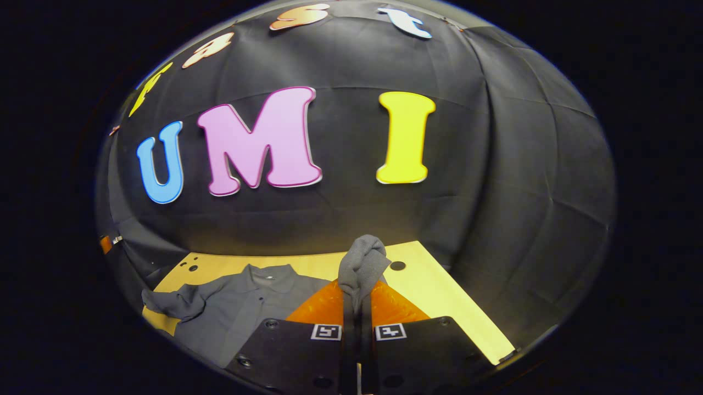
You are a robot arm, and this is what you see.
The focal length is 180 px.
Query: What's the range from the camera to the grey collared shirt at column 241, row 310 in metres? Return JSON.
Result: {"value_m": 0.330}
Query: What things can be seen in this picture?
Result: Shirt, table, gripper, colourful letters, black backdrop
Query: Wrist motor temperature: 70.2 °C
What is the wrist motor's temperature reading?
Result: The wrist motor's temperature reads 70.2 °C.
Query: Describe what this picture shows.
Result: A gripper with orange fingers lifts part of a dark grey shirt on a light wooden table, with colourful letters on a black backdrop behind it.
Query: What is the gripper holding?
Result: A dark grey shirt's sleeve
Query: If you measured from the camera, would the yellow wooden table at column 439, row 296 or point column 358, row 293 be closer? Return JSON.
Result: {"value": "point column 358, row 293"}
